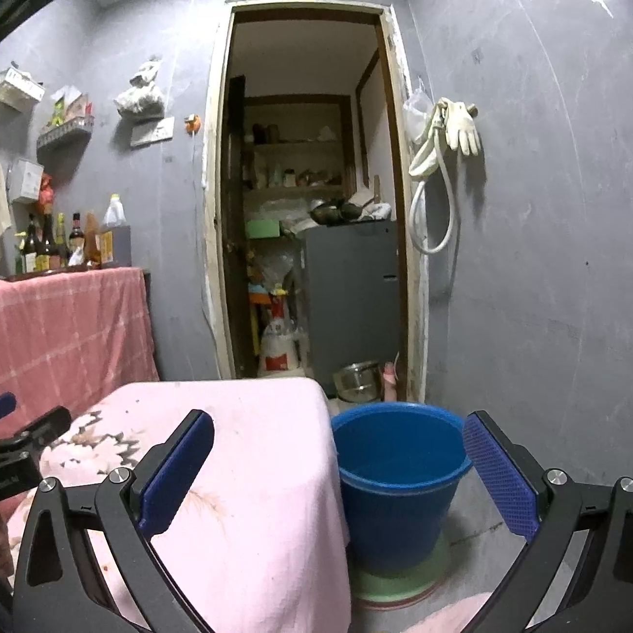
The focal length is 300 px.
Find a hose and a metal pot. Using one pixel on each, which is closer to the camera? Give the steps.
Hose: at (449, 193), depth: about 85.6 cm
Metal pot: at (359, 379), depth: about 126.1 cm
Comparison: 85.6 < 126.1
Closer to the camera: hose
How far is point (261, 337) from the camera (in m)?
1.945
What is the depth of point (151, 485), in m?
0.062
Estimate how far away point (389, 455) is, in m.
0.599
